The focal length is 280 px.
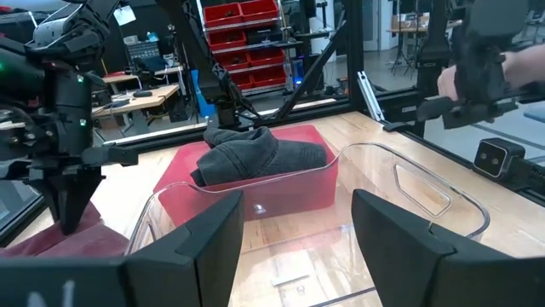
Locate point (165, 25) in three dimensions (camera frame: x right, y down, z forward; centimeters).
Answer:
(-137.0, -164.0, 343.0)

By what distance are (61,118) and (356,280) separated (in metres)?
0.382

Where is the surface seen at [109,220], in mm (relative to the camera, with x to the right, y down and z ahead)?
(-276, 107, 457)

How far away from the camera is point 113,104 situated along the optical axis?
1.919 meters

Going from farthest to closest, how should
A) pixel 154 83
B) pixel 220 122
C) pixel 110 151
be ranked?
pixel 154 83
pixel 220 122
pixel 110 151

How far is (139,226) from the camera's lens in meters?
0.336

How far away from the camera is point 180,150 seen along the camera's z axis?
1.598 feet

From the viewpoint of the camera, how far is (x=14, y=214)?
0.481m

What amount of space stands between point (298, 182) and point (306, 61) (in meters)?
3.422

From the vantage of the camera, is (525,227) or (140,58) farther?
(140,58)

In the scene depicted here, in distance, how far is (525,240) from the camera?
0.311 meters

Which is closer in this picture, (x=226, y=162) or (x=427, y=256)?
(x=427, y=256)

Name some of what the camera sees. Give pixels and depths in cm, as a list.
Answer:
- hat (51, 243): 33.9 cm

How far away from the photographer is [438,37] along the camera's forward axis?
661mm

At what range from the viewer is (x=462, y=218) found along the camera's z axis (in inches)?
13.95

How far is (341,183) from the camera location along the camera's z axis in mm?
465

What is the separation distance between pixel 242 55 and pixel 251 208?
142.42 inches

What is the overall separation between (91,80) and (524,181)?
63.0 cm
